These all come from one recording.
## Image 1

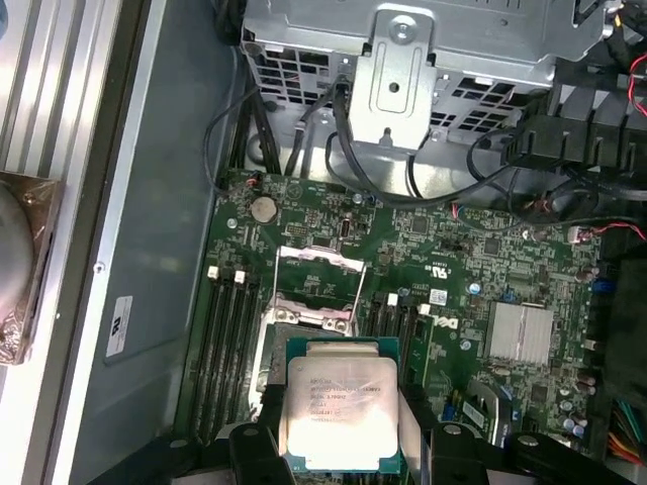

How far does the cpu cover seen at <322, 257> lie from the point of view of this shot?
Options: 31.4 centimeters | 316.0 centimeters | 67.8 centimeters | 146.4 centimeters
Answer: 31.4 centimeters
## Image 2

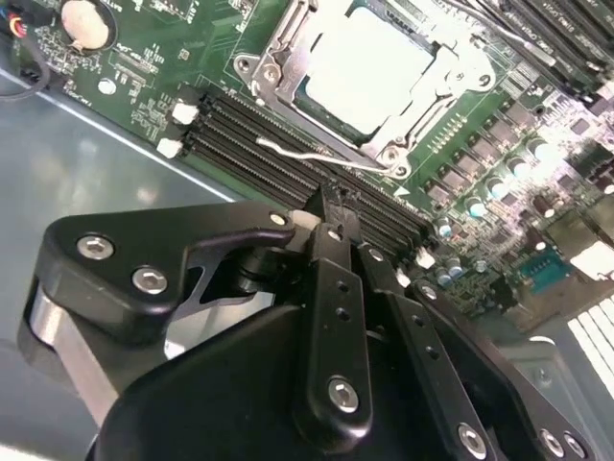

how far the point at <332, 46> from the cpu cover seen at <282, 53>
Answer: 2.2 centimeters
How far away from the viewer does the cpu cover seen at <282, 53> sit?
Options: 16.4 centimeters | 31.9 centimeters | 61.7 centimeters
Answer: 16.4 centimeters
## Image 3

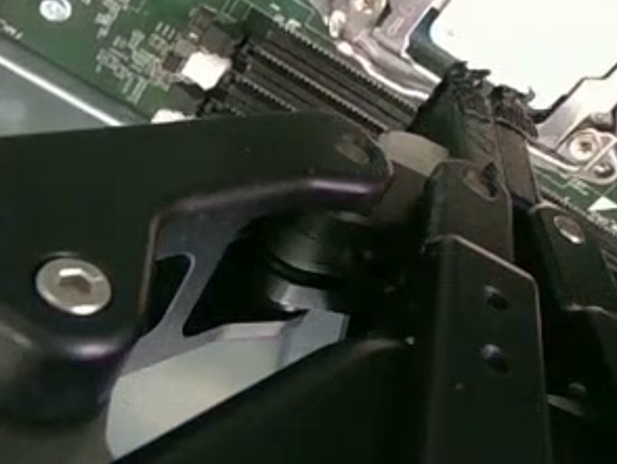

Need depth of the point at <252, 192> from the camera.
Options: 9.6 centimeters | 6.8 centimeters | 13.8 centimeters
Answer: 9.6 centimeters
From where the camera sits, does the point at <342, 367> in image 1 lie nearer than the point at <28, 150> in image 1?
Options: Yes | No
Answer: Yes
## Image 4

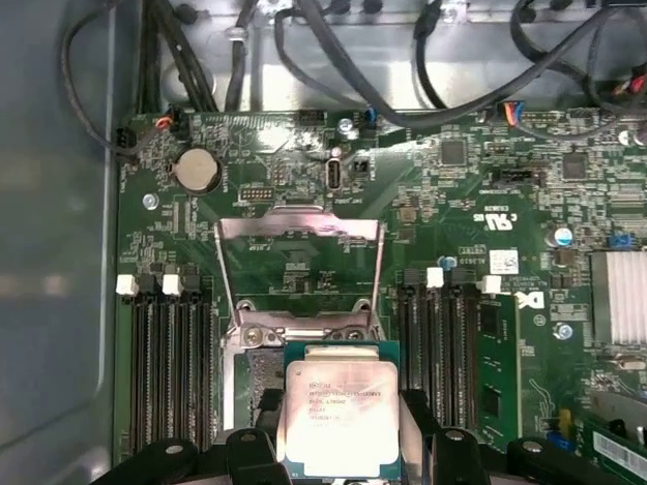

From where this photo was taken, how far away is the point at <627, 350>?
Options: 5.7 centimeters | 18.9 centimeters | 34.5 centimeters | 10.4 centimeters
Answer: 18.9 centimeters
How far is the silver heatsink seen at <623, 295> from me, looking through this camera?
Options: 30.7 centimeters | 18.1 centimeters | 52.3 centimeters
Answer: 18.1 centimeters
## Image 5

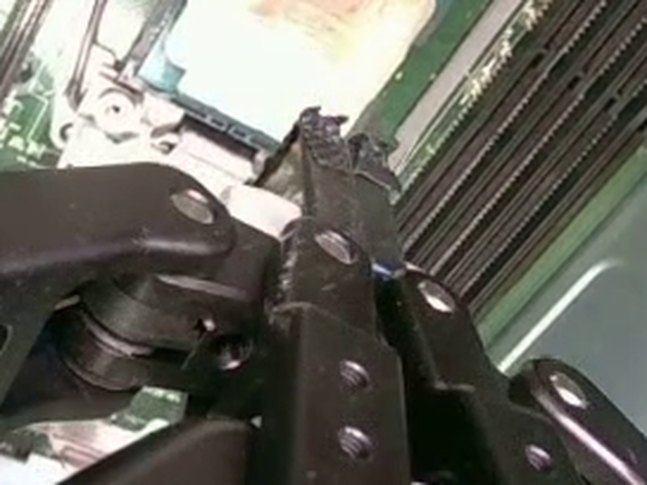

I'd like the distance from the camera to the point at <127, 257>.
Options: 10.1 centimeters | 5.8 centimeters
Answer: 10.1 centimeters
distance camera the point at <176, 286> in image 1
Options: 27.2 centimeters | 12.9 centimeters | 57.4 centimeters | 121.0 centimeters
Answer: 27.2 centimeters
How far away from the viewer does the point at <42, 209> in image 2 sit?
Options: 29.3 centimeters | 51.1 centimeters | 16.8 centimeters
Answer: 16.8 centimeters
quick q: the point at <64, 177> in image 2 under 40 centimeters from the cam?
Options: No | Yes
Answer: Yes
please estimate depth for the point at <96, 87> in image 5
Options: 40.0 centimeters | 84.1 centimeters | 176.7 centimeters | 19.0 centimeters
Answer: 19.0 centimeters
